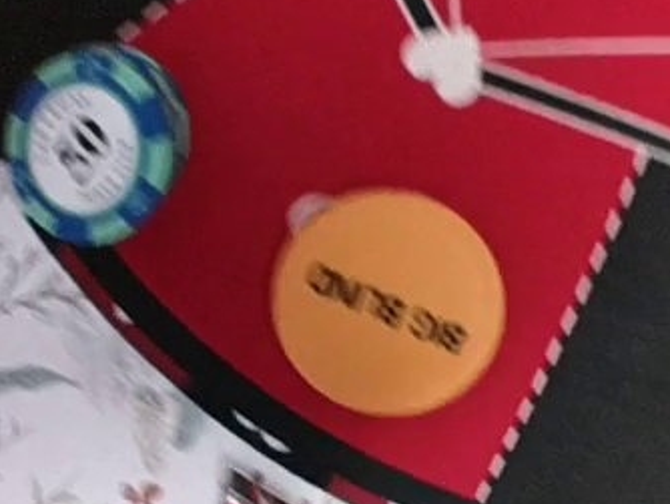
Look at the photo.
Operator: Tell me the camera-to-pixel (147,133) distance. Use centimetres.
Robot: approximately 13.4 cm
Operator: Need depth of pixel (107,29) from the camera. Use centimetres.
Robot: approximately 14.6 cm
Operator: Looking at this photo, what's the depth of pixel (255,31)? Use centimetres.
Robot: approximately 14.1 cm
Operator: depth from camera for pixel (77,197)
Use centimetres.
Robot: approximately 13.8 cm
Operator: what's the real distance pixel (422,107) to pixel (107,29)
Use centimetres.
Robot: approximately 7.4 cm
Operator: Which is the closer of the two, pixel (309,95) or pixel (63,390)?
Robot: pixel (309,95)
